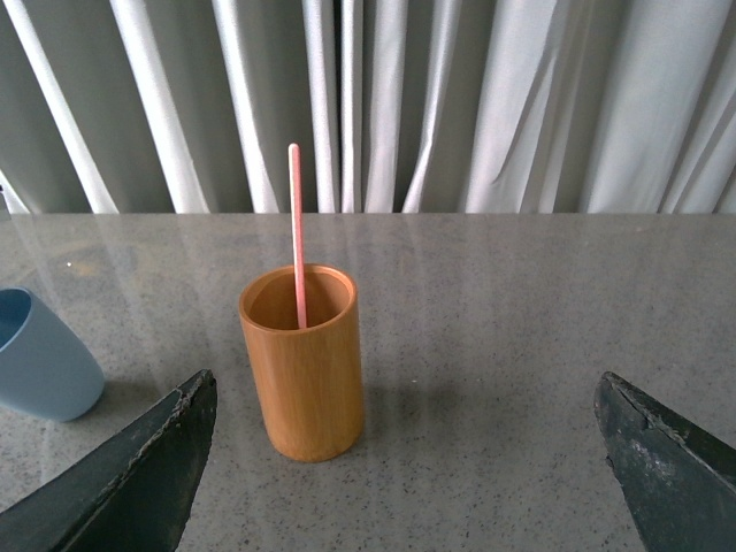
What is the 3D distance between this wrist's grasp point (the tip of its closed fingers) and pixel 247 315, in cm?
21.9

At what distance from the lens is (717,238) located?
24.47 inches

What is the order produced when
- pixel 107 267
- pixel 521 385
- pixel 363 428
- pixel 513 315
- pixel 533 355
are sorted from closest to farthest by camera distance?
1. pixel 363 428
2. pixel 521 385
3. pixel 533 355
4. pixel 513 315
5. pixel 107 267

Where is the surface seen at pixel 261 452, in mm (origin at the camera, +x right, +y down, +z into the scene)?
(-83, 135, 357)

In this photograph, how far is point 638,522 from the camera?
0.282ft

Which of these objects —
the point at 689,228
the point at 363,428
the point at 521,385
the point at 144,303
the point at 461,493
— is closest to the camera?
the point at 461,493

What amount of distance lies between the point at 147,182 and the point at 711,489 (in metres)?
0.80

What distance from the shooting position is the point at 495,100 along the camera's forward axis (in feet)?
1.97

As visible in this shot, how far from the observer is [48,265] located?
0.60 meters

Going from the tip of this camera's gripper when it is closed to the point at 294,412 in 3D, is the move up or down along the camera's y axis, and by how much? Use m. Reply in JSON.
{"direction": "down", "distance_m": 0.069}

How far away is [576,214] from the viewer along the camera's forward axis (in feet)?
2.27

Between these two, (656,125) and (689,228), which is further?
(689,228)

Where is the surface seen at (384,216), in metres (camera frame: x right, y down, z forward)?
(0.025, -0.097, 0.696)

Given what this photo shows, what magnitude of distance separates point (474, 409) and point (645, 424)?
320 millimetres

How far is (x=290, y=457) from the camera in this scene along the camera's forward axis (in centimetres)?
35.3

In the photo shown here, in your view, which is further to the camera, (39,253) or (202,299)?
(39,253)

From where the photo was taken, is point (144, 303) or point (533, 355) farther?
point (144, 303)

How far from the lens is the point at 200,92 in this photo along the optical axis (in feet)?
2.11

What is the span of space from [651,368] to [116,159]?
29.84 inches

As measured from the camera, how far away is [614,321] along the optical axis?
0.48 metres

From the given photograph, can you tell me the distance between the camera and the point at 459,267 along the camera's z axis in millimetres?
574

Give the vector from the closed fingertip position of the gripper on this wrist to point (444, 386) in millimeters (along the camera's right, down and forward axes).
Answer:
(61, 73, 310)

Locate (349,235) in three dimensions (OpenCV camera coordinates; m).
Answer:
(-0.027, -0.064, 0.650)

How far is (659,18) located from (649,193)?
0.23 meters

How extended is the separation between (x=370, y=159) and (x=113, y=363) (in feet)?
1.37

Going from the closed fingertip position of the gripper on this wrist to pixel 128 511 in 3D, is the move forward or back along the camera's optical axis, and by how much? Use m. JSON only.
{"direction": "back", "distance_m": 0.032}

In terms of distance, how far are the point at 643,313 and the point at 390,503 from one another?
353 millimetres
